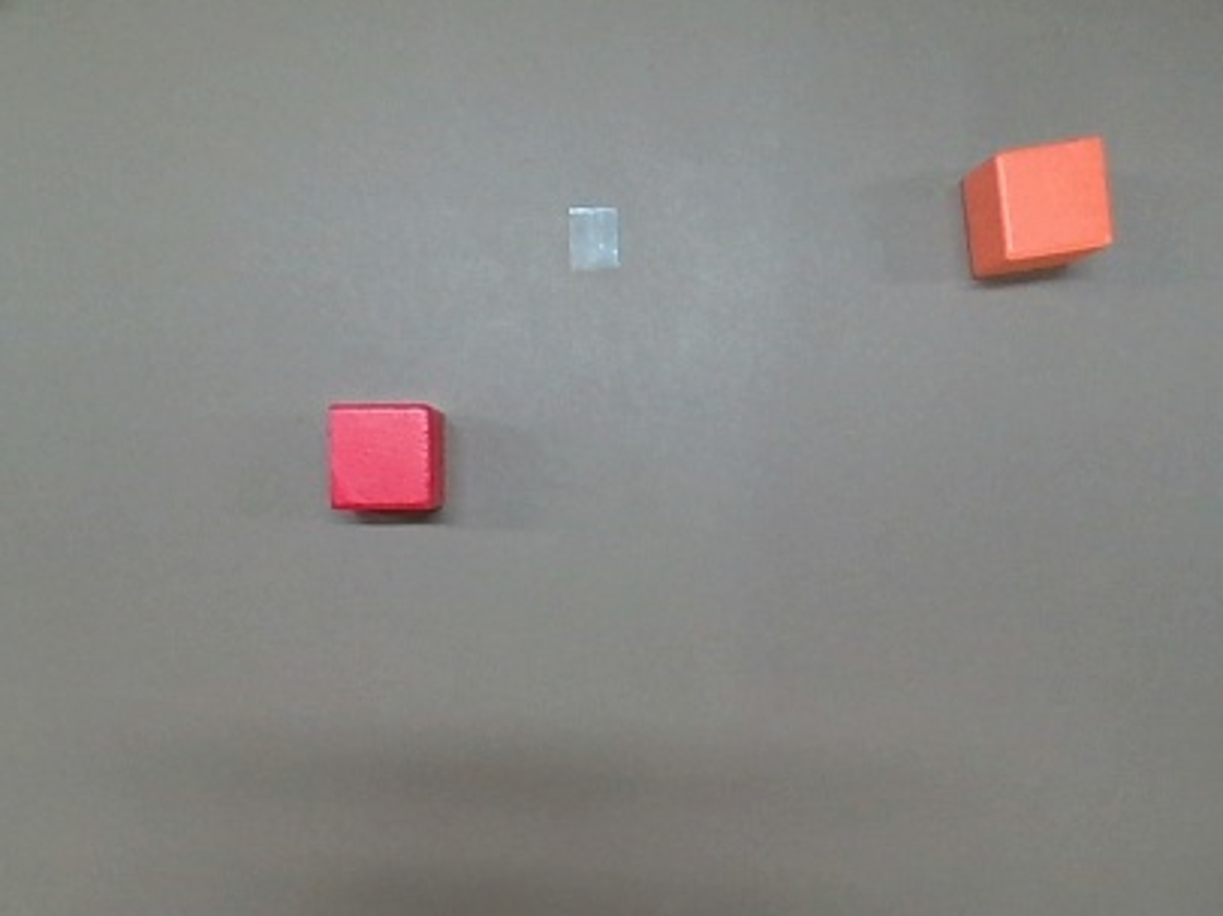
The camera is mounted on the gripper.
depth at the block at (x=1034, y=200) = 529 millimeters
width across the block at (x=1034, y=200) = 63 millimeters
